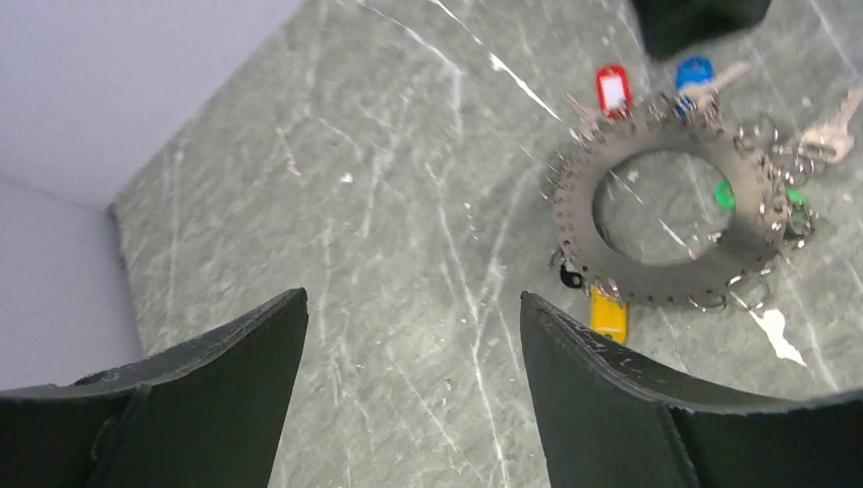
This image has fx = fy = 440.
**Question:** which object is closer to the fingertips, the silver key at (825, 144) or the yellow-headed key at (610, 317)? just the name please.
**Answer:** yellow-headed key

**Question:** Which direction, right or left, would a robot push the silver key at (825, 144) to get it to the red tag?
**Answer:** left

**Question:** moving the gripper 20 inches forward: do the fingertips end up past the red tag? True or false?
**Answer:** True.

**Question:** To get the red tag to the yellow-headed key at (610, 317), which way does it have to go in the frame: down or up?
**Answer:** down

